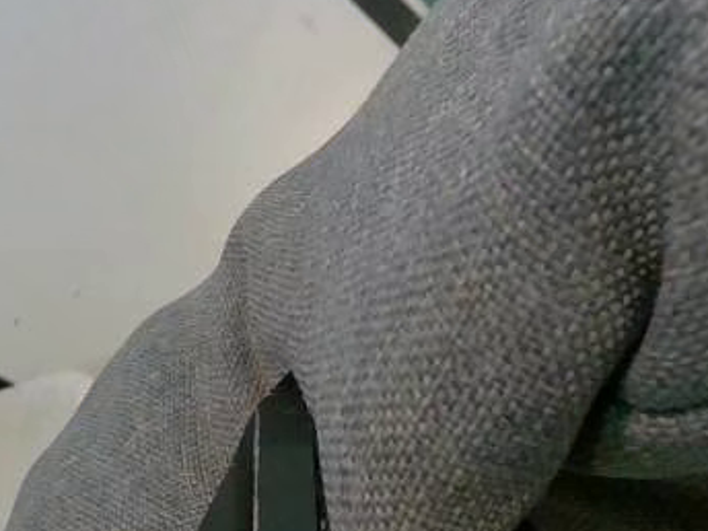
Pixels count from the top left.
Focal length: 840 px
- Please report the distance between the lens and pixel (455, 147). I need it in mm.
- 71 mm
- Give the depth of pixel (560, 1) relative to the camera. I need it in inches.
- 2.7 in
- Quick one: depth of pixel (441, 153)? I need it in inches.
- 2.9 in
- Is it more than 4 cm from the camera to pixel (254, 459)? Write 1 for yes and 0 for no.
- 1
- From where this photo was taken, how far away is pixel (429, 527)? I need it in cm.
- 6.6 cm
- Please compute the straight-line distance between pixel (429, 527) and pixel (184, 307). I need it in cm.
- 9.2 cm
